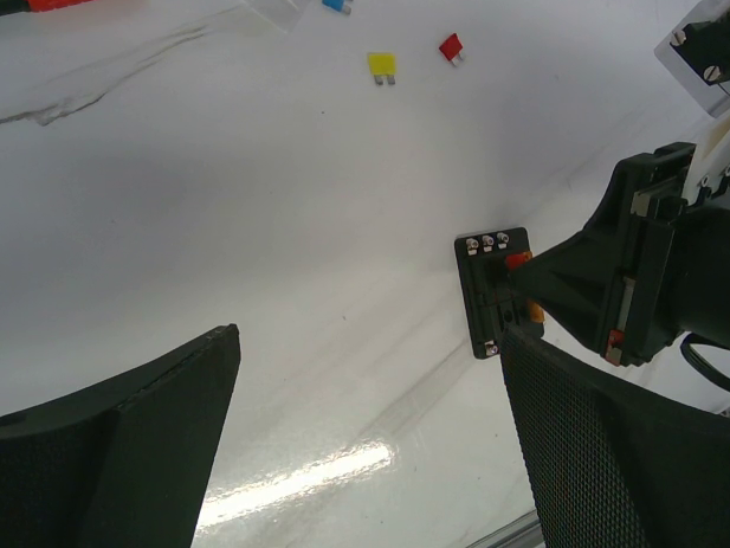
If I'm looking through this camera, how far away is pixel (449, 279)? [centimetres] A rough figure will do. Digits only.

31

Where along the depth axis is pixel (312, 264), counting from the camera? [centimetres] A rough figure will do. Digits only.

27

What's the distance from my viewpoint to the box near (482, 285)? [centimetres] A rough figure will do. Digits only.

31

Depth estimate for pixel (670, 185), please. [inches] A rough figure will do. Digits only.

8

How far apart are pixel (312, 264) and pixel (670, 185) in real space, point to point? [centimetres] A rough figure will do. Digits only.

18

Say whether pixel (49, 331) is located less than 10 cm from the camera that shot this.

no

